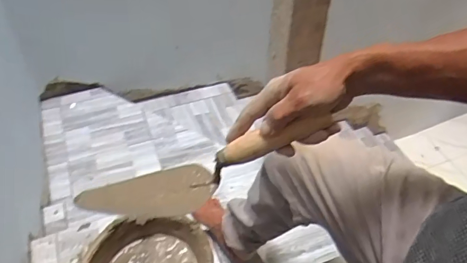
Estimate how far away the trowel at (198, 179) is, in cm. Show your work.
Edges: (82, 208), (333, 118)
Actual size: about 30.0 cm
Apparent size = sqrt((333 - 82)^2 + (208 - 118)^2) = 267 px
Focal length: about 420 px
Distance from the camera = focal length * actual size / apparent size = 420 * 30.0 / 267 = 47.2 cm
